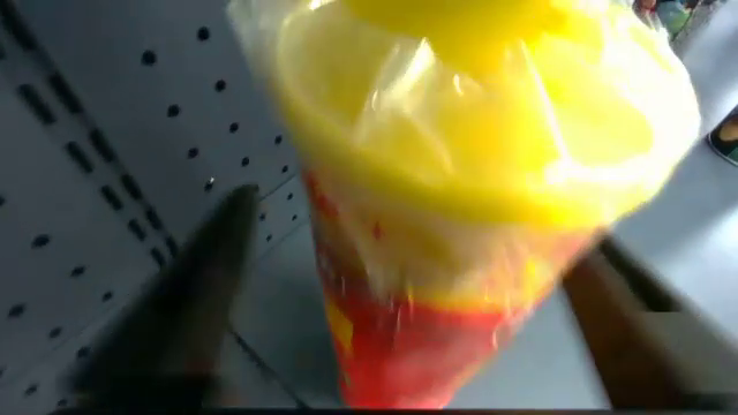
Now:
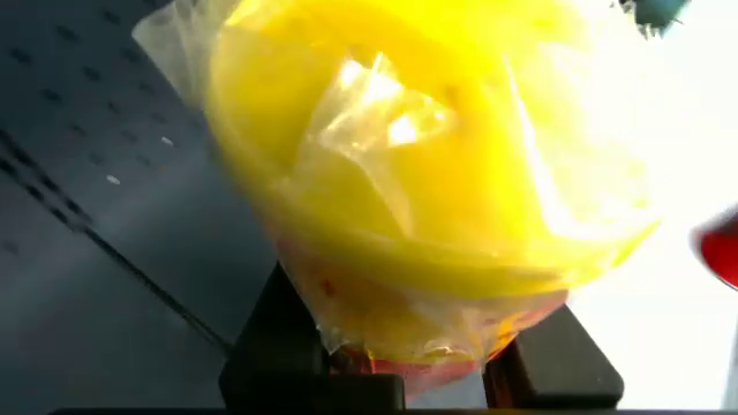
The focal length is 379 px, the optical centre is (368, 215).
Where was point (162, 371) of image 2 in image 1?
out of view
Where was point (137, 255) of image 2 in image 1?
[272, 358]
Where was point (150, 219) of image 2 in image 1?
[283, 317]
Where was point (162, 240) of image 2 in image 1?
[296, 342]
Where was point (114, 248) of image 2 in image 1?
[249, 348]
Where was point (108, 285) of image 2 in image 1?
[245, 392]
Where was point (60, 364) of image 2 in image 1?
out of view
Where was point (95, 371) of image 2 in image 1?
out of view
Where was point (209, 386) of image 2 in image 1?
out of view
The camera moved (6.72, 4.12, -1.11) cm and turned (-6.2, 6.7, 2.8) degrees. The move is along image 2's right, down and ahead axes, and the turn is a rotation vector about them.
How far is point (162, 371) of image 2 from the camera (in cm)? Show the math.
Same point in image 1: out of view, so can't triangulate
Depth by eye ≈ 21.0 cm
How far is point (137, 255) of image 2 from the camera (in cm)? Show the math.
Same point in image 1: (272, 358)
Lens distortion: small
Without the rotation = (272, 358) rotated by (6.2, -6.7, -2.8) degrees = (234, 323)
Parallax in x = 234 − 137 = 97 px
Pixels from centre = 234 − 368 = -134 px
Depth = (focal length × move right − pixels from centre × move ahead) / parallax = (379 × 6.72 − (-134) × (-1.11)) / 97 = (2546.88 − 148.74) / 97 = 2398.14 / 97 = 24.7 cm
